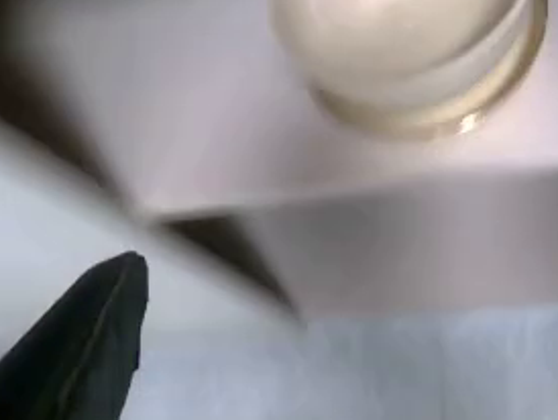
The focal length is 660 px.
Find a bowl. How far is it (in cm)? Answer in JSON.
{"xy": [404, 15], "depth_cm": 39.8}
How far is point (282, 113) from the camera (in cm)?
44.7
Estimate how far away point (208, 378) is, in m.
0.867
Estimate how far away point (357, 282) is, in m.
0.701
